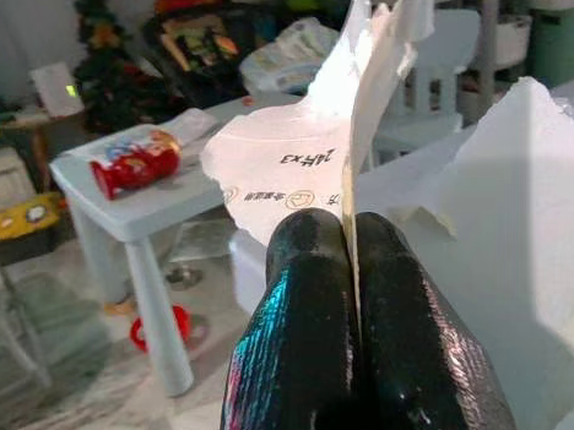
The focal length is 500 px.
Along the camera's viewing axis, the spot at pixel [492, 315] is 10 cm out.
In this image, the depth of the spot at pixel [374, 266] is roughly 8 cm.
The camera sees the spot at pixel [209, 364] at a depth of 128 cm.
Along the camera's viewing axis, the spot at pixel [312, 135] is 15 cm out.
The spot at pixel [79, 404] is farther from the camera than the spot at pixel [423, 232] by 112 cm.
